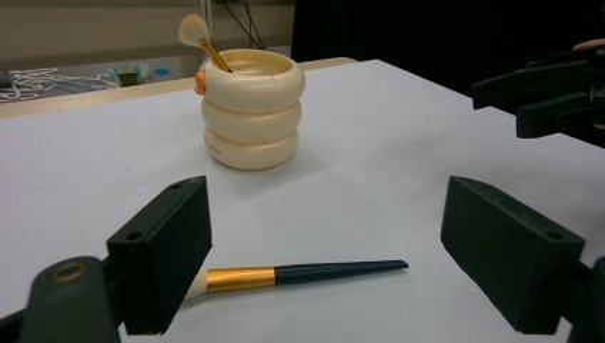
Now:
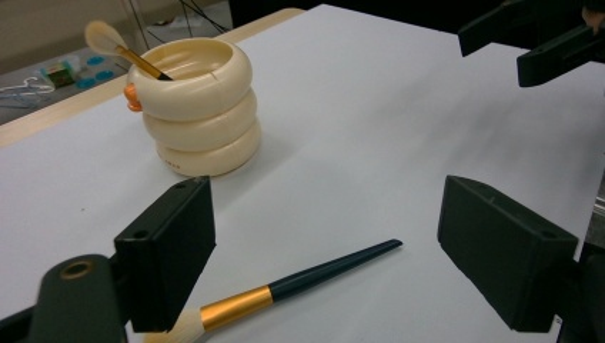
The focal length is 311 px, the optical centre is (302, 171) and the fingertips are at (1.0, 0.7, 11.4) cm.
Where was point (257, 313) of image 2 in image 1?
[257, 291]
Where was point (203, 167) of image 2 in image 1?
[240, 159]
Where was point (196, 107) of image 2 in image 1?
[250, 101]
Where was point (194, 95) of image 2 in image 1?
[253, 90]
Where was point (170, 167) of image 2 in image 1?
[210, 153]
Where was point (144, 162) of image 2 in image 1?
[189, 145]
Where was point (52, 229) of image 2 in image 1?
[96, 178]
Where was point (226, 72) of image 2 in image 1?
[283, 79]
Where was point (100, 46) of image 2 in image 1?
[189, 36]
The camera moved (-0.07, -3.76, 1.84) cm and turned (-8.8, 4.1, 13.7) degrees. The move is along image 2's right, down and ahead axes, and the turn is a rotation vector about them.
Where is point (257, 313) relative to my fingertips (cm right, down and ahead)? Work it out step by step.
In image 1: (257, 291)
Lens distortion: small
Corrected for the turn = (257, 291) rotated by (8.8, -4.1, -13.7) degrees = (260, 249)
Disparity in y = 249 - 313 = -64 px
Pixels from centre = 249 - 171 = 78 px
Depth = (focal length * move down - pixels from centre * move ahead) / disparity = (311 * (-3.76) - 78 * 1.84) / (-64) = (-1169.36 - 143.52) / (-64) = -1312.88 / (-64) = 20.5 cm
Right of the camera = (x - centre x) * depth / focal length = (257 - 302) * 20.5 / 311 = -3.0 cm
Down from the camera = (y - centre y) * depth / focal length = (313 - 171) * 20.5 / 311 = 9.4 cm
From the fingertips = (right, down, depth) - fingertips = (-3.0, 9.4, 20.5) - (1.0, 0.7, 11.4) = (-4.0, 8.7, 9.1) cm
Between the fingers? no
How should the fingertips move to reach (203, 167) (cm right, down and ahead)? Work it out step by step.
In image 1: (240, 159)
Lens distortion: small
Corrected for the turn = (240, 159) rotated by (8.8, -4.1, -13.7) degrees = (209, 129)
Disparity in y = 129 - 167 = -38 px
Pixels from centre = 129 - 171 = -42 px
Depth = (focal length * move down - pixels from centre * move ahead) / disparity = (311 * (-3.76) - (-42) * 1.84) / (-38) = (-1169.36 - (-77.28)) / (-38) = -1092.08 / (-38) = 28.7 cm
Right of the camera = (x - centre x) * depth / focal length = (203 - 302) * 28.7 / 311 = -9.1 cm
Down from the camera = (y - centre y) * depth / focal length = (167 - 171) * 28.7 / 311 = -0.4 cm
From the fingertips = (right, down, depth) - fingertips = (-9.1, -0.4, 28.7) - (1.0, 0.7, 11.4) = (-10.1, -1.1, 17.3) cm
Between the fingers? no
